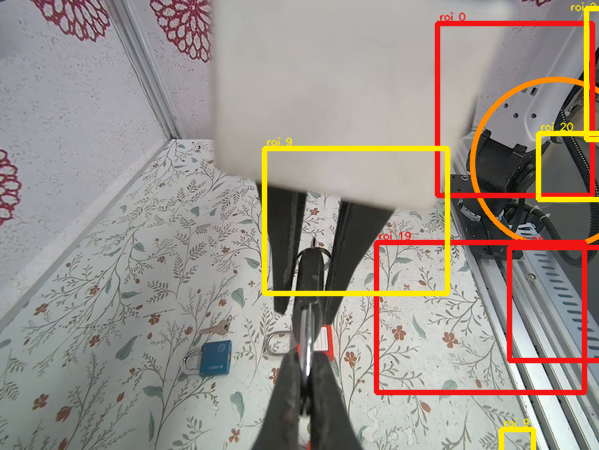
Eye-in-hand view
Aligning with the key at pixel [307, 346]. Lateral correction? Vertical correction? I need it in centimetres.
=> right: 0.2 centimeters; up: 1.3 centimeters
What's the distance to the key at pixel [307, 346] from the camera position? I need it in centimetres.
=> 8.7 centimeters
